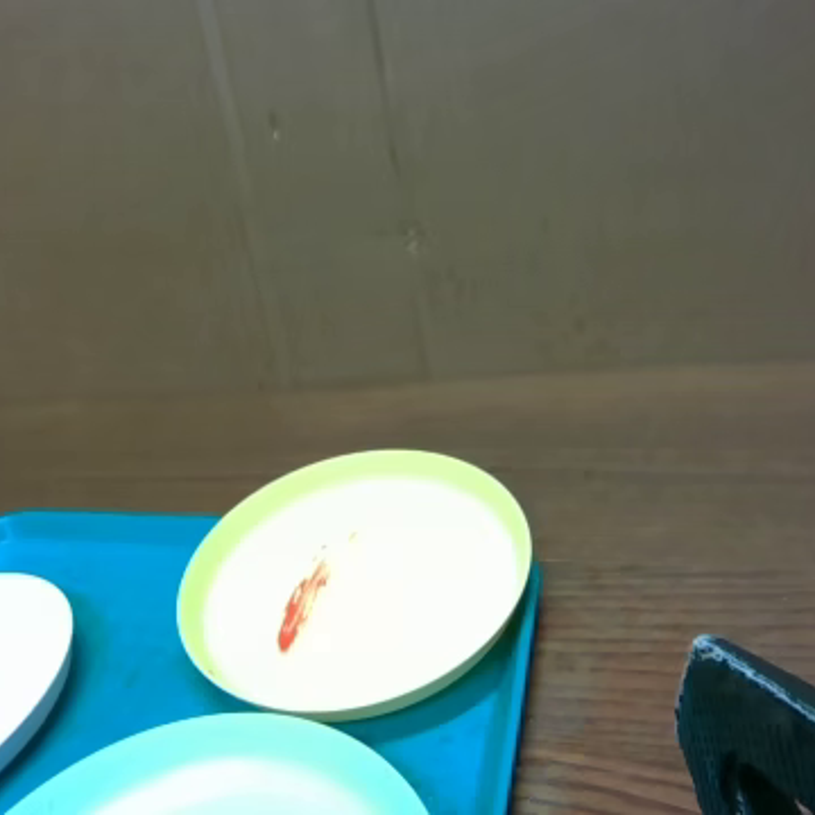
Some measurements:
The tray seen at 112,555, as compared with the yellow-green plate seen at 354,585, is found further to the left in the image.
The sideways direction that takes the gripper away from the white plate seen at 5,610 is right.
